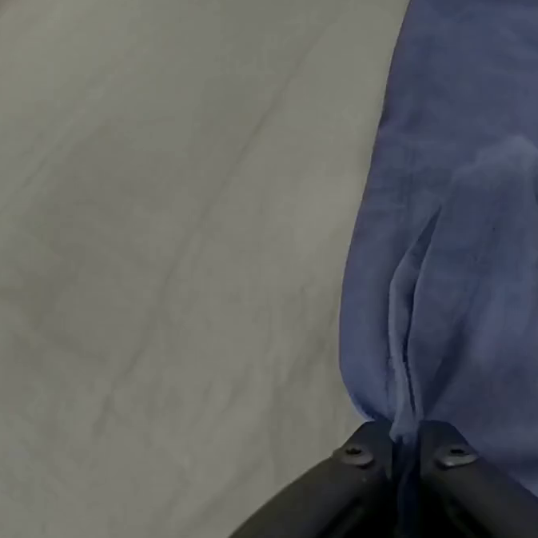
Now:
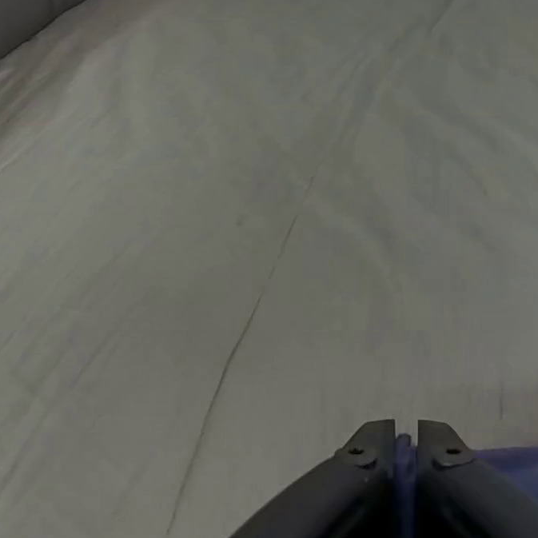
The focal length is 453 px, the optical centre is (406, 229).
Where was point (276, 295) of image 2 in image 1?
[359, 3]
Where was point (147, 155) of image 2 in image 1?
out of view
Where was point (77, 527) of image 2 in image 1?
[118, 190]
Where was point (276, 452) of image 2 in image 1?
[357, 109]
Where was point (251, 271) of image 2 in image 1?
out of view
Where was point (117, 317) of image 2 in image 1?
[193, 22]
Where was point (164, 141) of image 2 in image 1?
out of view
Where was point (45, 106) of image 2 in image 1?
out of view
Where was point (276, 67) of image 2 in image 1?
out of view
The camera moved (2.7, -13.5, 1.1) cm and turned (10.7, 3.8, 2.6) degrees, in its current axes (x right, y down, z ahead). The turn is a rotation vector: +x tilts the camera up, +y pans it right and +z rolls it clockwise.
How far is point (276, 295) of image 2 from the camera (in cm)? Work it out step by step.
In image 1: (359, 3)
Lens distortion: too large to triangulate
Depth ≈ 28.1 cm
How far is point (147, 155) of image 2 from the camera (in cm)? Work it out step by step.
In image 1: out of view, so can't triangulate
Depth ≈ 35.0 cm
